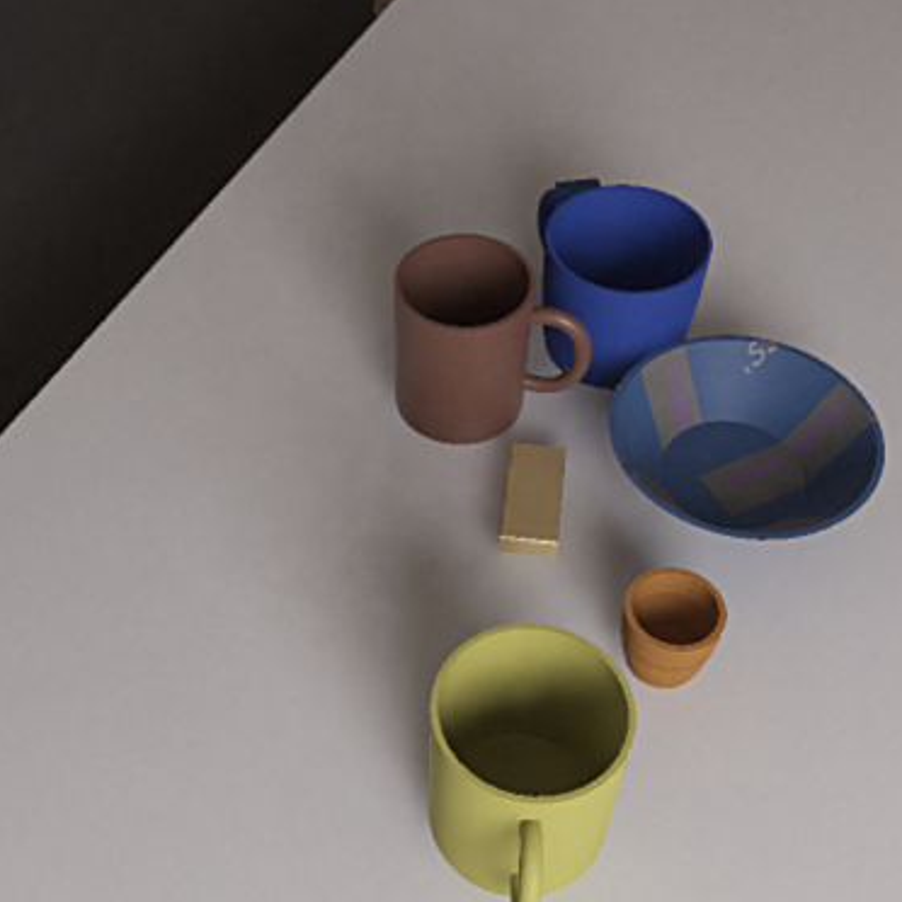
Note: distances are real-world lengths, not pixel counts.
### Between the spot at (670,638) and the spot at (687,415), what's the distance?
about 15.8 centimetres

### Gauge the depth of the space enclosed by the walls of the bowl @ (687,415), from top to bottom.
about 3.8 centimetres

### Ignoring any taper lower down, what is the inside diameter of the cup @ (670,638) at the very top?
about 4.4 centimetres

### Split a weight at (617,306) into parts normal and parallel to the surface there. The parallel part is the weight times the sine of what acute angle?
about 90 degrees

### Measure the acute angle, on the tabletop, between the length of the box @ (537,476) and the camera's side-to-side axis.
about 83 degrees

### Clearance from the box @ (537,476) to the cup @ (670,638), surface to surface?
about 6.0 centimetres

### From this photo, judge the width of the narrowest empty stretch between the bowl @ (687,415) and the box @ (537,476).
about 3.5 centimetres

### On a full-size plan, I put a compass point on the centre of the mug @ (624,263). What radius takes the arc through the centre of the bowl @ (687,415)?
about 12.9 centimetres

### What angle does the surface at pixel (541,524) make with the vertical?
about 90 degrees

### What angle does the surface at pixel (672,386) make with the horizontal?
about 51 degrees

